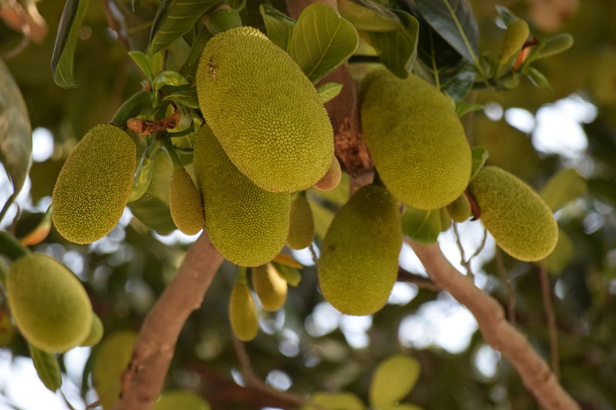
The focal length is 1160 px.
The camera is separated from the thick tree branch at (168, 327) by 2.35 m.
